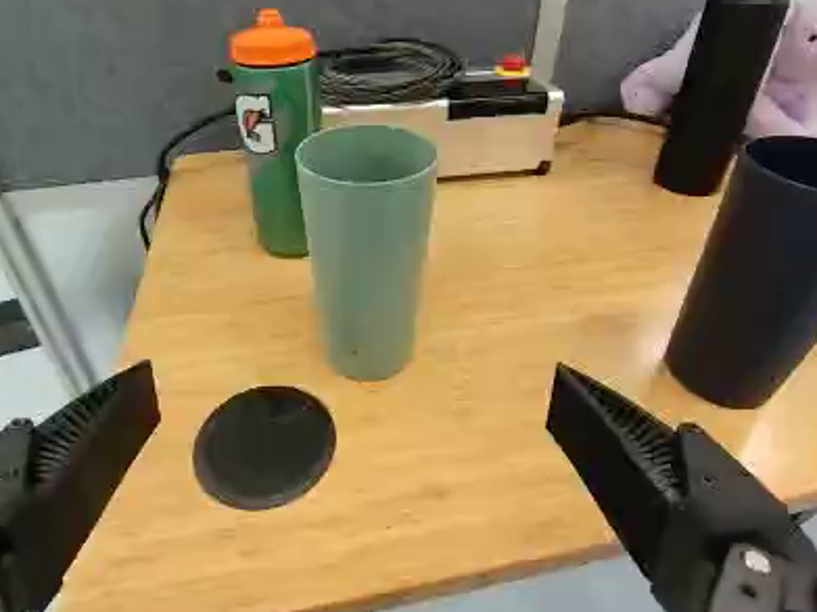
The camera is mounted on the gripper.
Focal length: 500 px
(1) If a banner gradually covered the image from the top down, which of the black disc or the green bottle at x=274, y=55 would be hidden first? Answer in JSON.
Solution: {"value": "the green bottle"}
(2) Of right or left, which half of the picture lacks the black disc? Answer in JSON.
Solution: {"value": "right"}
